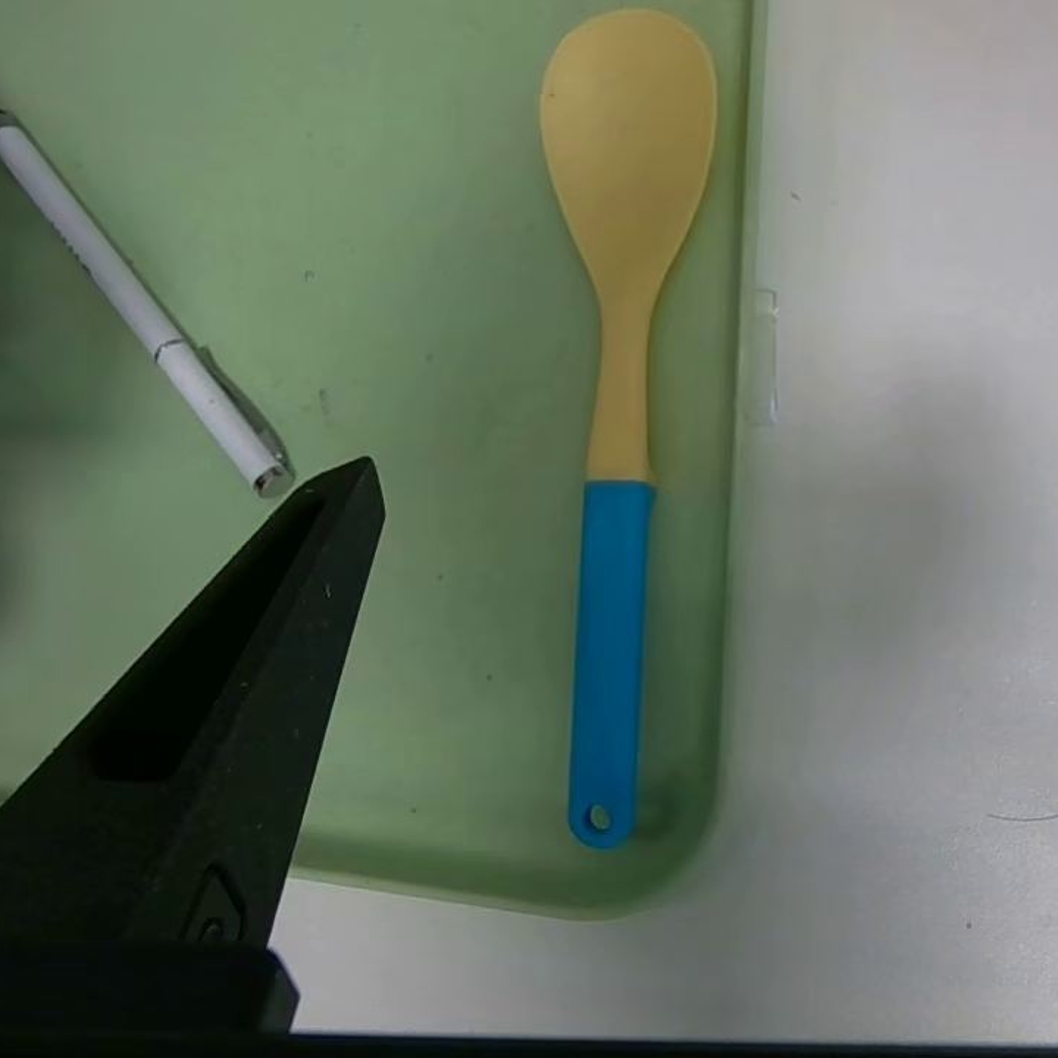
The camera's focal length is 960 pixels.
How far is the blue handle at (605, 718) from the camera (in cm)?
20.1
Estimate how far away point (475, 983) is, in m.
0.23
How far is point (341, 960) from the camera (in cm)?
23.3
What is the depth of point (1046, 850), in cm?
19.9
